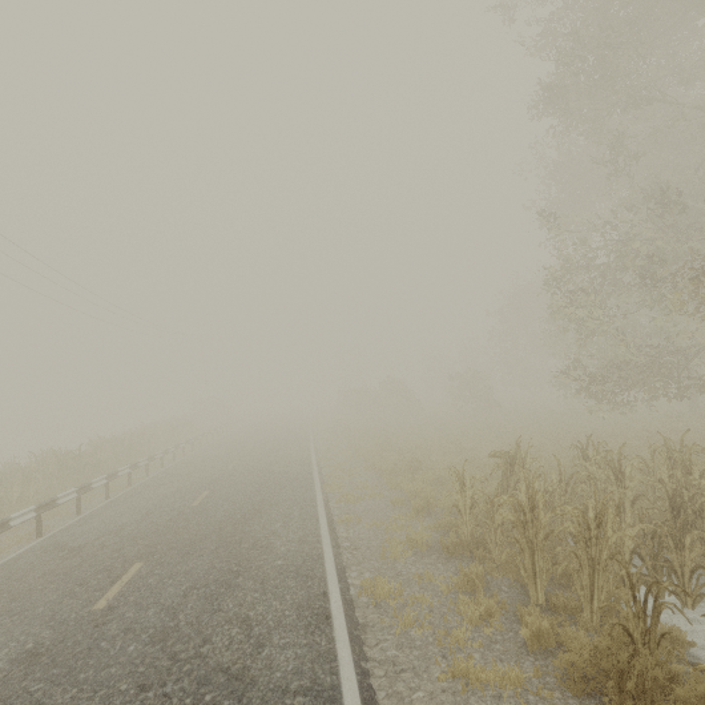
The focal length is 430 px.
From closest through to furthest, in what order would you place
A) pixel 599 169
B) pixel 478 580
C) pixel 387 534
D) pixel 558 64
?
pixel 478 580 → pixel 387 534 → pixel 558 64 → pixel 599 169

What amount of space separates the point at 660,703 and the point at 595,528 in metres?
2.05

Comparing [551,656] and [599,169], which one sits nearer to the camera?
[551,656]

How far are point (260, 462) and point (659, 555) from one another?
50.4 ft

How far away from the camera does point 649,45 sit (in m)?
13.8

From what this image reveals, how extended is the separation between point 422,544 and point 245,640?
3894 millimetres

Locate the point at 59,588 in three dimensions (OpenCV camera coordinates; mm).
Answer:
(-5162, 4167, 7184)

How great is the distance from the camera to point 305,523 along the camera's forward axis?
980cm

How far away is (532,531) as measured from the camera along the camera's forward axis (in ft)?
19.6

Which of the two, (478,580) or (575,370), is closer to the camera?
(478,580)

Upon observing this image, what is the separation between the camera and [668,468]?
7322 mm

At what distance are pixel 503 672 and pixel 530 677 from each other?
281 millimetres

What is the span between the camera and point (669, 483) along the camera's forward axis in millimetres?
7188

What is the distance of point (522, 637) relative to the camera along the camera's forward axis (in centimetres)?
518

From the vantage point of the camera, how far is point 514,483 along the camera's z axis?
892cm

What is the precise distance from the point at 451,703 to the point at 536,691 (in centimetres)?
89

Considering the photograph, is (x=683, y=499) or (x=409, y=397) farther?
(x=409, y=397)

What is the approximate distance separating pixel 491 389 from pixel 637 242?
18.7m

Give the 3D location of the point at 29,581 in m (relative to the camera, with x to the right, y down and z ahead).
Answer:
(-6.07, 4.33, 7.67)

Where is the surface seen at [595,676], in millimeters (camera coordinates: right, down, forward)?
(2347, 3155, 4095)

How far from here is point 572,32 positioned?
1226 cm

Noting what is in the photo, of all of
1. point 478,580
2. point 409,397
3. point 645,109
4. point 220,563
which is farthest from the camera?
point 409,397

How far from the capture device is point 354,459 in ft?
61.1
